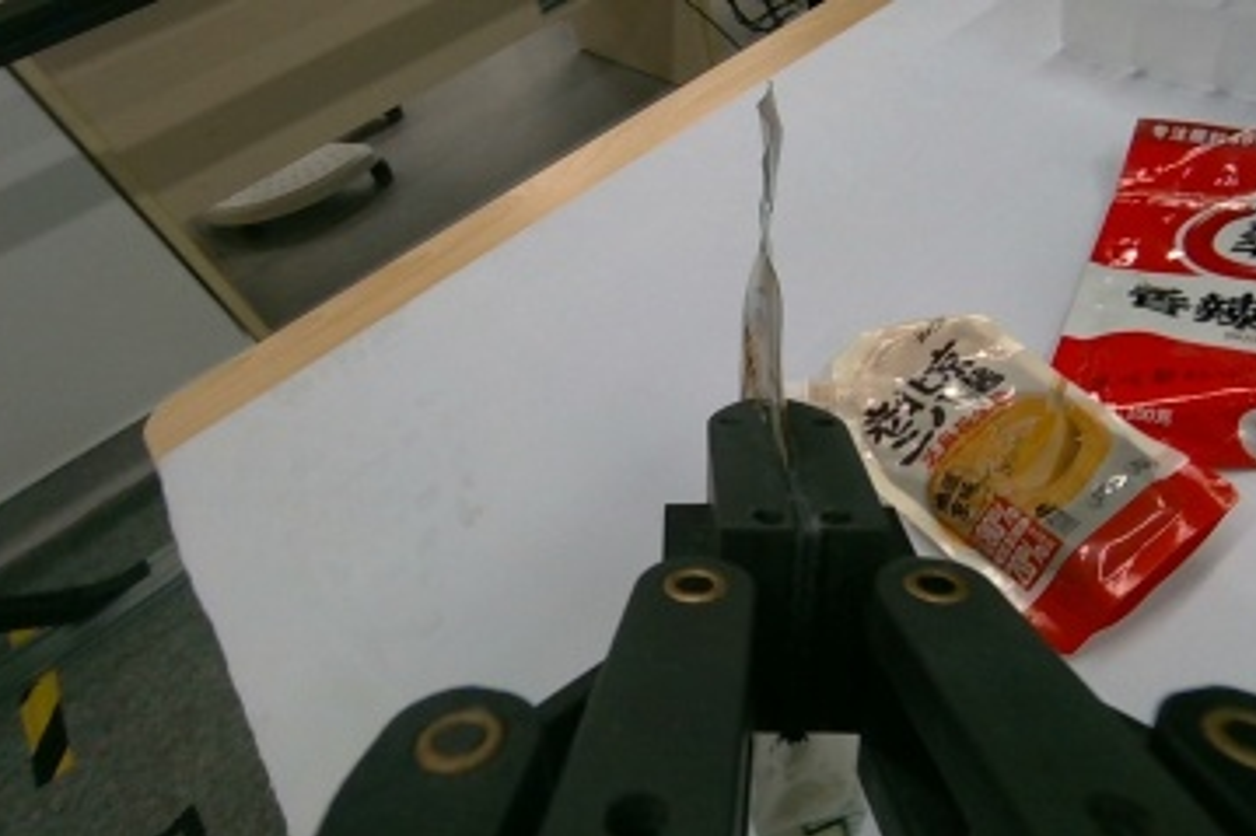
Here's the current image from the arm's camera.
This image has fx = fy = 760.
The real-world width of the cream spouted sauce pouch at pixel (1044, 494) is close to 8.6 cm.
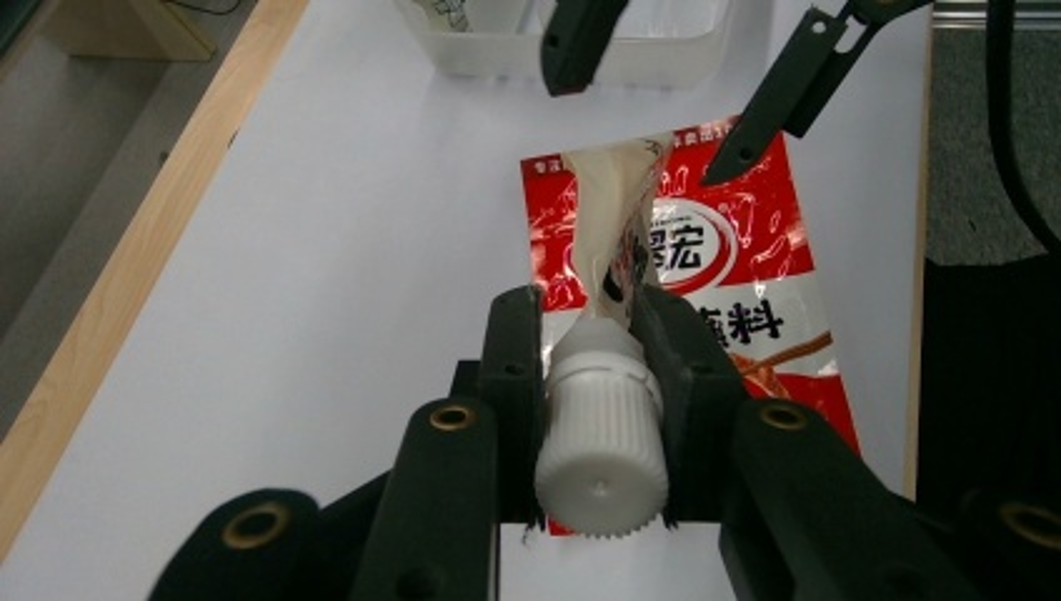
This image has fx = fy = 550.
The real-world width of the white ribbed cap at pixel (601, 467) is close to 1.7 cm.
